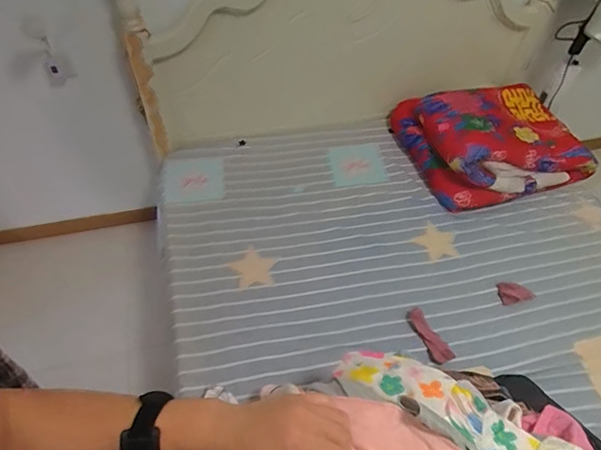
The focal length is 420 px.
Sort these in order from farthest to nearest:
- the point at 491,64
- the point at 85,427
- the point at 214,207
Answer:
the point at 491,64, the point at 214,207, the point at 85,427

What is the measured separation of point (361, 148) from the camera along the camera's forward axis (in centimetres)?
171.5

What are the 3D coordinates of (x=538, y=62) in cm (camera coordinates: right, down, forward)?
(101.3, -69.0, 180.8)

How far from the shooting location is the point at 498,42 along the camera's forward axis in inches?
67.87

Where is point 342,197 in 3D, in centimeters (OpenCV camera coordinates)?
(15.1, -10.1, 154.7)

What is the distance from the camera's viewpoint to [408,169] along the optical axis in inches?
64.94

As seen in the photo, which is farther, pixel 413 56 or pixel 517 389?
pixel 413 56

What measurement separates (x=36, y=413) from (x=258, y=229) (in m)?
1.06

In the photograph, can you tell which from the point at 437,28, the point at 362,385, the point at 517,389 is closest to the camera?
the point at 362,385

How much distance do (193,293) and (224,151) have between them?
25.59 inches

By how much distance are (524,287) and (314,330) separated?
670mm

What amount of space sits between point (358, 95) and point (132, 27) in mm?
866

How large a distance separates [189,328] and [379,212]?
29.73 inches

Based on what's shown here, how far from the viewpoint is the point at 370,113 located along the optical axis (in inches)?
71.10

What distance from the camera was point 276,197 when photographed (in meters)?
1.53

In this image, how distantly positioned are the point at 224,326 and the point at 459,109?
1.11 m

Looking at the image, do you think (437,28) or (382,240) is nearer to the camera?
(382,240)

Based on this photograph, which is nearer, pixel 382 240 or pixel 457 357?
pixel 457 357

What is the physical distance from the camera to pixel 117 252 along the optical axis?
168.5cm

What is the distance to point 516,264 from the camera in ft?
4.55

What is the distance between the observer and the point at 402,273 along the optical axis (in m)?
1.33

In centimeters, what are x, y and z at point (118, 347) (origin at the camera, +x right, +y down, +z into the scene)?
(-67.8, 45.7, 158.3)

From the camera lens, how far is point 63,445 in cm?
37.4
